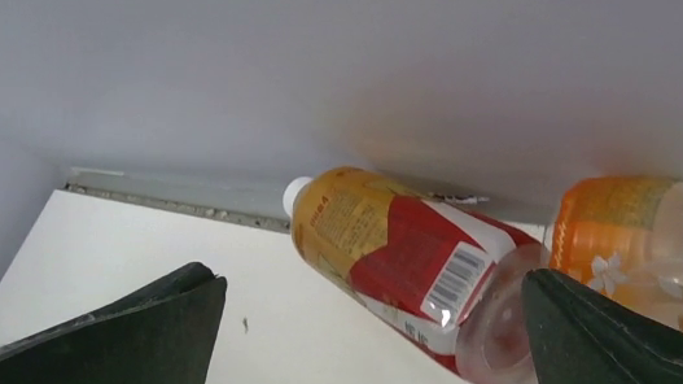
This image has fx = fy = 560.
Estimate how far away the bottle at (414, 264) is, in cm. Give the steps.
Actual size ≈ 5.7 cm
Edge pixels: (391, 325), (439, 203)
Size in the image = √((439 − 391)² + (325 − 203)²) = 131 px
Depth = focal length × actual size / size in the image = 560 × 5.7 / 131 = 24.4 cm
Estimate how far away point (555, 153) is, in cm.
23.5
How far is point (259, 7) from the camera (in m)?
0.22
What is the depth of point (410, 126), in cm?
26.4
